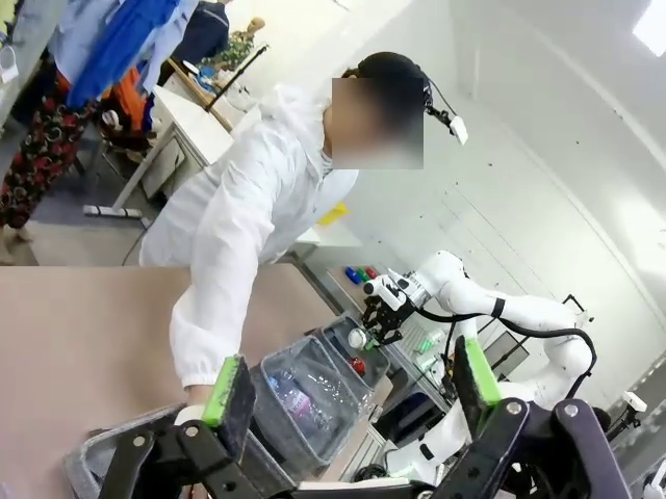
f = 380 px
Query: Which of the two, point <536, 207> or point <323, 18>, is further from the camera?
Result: Point <323, 18> is further away.
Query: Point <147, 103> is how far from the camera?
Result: It's roughly 2.1 meters from the lens.
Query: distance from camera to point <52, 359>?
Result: It's roughly 0.4 meters from the lens.
